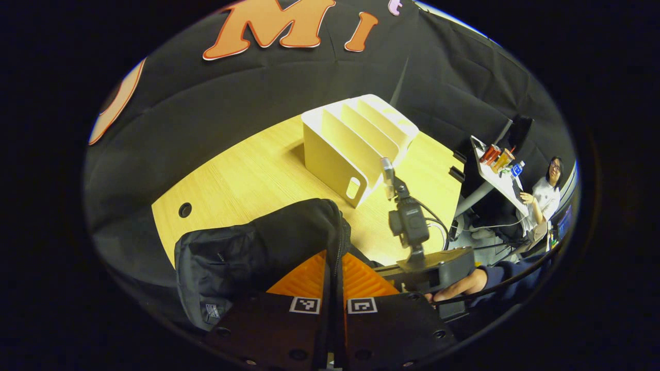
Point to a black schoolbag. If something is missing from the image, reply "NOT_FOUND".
(258, 247)
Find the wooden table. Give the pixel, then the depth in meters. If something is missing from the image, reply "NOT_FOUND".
(247, 175), 0.453 m
